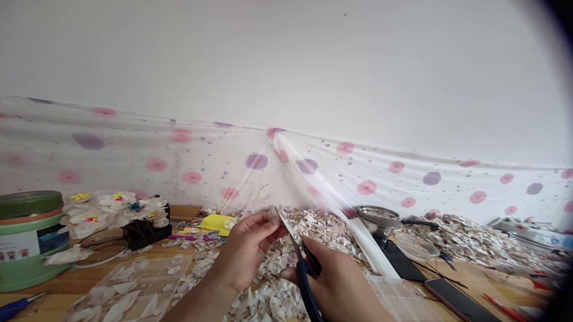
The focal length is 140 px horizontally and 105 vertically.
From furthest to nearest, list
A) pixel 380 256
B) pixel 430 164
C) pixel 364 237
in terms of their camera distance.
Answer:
pixel 430 164 → pixel 364 237 → pixel 380 256

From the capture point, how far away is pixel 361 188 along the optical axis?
2.205 ft

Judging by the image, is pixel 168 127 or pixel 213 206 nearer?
pixel 168 127

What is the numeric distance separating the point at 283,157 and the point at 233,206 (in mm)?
379

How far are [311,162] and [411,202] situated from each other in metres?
0.601

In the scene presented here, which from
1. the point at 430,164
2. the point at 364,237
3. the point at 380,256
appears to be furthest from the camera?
the point at 430,164

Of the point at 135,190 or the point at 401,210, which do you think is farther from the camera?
the point at 401,210

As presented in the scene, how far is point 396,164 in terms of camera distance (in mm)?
658

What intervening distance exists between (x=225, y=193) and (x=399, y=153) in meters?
0.820

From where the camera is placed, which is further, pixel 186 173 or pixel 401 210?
pixel 401 210

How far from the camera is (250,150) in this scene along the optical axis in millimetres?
587

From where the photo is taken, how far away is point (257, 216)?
22.7 centimetres

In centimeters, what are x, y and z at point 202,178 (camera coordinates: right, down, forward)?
(-37.3, 9.3, 60.7)

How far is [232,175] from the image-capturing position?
0.607 m

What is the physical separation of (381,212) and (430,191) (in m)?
0.334

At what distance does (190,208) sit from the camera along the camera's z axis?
607mm

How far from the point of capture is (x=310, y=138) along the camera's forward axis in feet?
1.979

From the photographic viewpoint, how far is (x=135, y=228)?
388 mm

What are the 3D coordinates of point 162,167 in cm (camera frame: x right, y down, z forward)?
(-53.4, 3.4, 59.3)

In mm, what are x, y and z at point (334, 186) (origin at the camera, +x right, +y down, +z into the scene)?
(214, 155, 655)

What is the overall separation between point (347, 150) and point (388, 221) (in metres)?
0.412

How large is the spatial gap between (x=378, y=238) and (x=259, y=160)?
26.01 inches

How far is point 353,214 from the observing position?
67.6 cm
